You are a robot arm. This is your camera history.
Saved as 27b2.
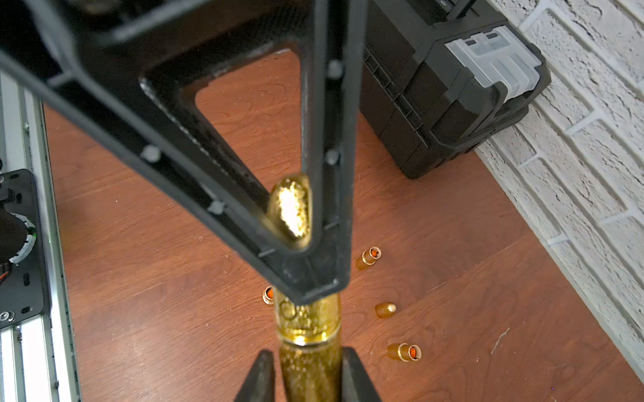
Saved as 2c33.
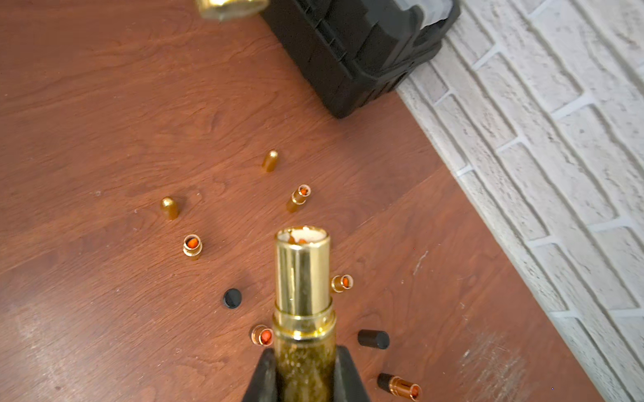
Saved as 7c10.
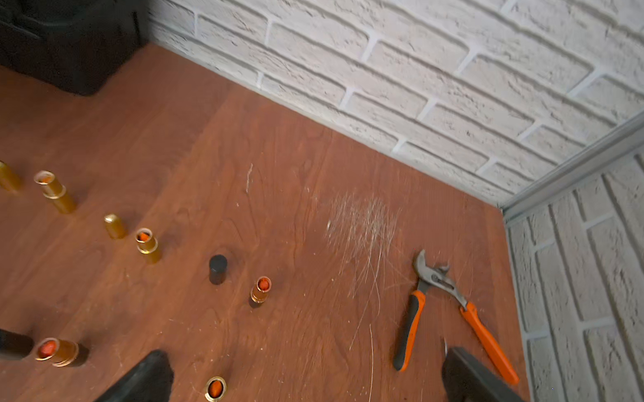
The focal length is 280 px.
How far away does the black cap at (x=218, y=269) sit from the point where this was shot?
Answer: Depth: 30.3 centimetres.
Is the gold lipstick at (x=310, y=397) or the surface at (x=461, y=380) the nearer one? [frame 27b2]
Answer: The gold lipstick at (x=310, y=397) is the nearer one.
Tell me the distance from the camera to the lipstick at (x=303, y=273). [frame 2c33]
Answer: It's roughly 7.4 centimetres from the lens.
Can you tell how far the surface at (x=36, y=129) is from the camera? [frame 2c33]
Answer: I'd estimate 31.4 centimetres.
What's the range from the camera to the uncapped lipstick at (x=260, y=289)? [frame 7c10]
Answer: Estimated at 29.7 centimetres.
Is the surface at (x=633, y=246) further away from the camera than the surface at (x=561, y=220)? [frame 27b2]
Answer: no
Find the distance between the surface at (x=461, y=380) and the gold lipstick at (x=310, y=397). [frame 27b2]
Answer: My estimate is 40.4 centimetres.
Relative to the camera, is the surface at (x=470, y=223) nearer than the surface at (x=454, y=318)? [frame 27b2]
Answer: no
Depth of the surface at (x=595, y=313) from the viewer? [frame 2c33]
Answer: Estimated at 50.0 centimetres.
